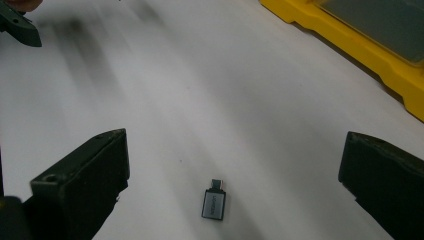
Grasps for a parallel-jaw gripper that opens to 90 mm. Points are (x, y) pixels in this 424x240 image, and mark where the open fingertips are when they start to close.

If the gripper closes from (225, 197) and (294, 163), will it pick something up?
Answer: No

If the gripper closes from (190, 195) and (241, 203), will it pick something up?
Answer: Yes

